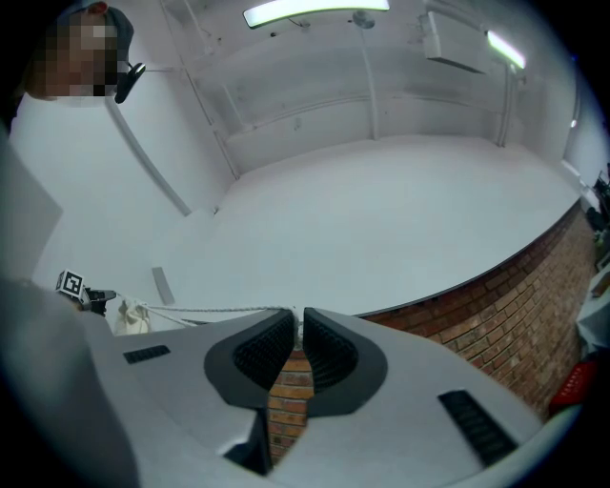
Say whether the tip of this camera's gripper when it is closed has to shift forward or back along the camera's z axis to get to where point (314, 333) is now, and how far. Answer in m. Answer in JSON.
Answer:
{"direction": "back", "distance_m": 0.021}

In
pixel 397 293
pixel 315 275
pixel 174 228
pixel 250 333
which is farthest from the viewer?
pixel 174 228

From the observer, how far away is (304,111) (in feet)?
3.952

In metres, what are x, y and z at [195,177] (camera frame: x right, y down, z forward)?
(-0.931, -0.543, 1.028)

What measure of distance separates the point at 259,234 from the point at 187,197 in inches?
27.79

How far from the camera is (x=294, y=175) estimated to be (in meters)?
1.219

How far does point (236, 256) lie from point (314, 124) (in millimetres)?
1527

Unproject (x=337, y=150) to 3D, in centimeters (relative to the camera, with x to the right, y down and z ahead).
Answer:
(36.8, -95.7, 136.6)

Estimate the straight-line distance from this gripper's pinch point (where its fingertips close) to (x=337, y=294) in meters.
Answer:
0.462

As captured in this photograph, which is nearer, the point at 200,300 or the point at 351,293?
the point at 351,293

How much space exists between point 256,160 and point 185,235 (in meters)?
1.229

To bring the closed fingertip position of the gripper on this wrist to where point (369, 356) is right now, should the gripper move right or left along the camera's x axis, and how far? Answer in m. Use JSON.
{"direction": "right", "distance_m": 0.034}

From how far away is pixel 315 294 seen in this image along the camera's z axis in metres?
0.543

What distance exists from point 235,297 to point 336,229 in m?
0.598

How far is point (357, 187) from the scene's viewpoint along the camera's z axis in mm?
886

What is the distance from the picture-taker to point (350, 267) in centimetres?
57.4

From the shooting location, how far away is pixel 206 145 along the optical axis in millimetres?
1146

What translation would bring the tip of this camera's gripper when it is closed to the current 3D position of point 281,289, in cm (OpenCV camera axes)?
(-8.5, 15.7, 48.9)

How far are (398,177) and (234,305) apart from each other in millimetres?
1253

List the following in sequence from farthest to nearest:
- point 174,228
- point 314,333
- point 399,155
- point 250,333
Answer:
point 399,155, point 174,228, point 314,333, point 250,333

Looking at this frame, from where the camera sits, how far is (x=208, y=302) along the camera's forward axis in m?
0.643

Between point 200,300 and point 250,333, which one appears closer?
point 250,333

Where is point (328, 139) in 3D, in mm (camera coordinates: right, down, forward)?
(285, -1140, 1430)

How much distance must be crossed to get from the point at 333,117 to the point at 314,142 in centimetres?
34.5

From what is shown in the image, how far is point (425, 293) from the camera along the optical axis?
0.417 metres

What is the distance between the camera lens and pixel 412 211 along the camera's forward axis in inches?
25.71
